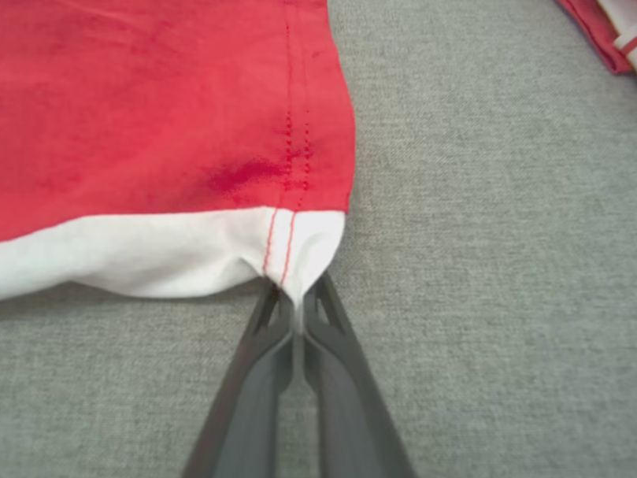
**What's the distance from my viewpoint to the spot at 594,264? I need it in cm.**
11.2 centimeters.

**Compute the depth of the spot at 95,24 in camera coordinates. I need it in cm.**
15.3 centimeters.

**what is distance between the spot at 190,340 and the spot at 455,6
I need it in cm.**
17.9 centimeters.

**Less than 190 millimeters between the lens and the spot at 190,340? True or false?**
True.

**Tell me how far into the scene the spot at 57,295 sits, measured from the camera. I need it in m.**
0.103 meters.

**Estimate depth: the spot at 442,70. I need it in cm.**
15.2 centimeters.

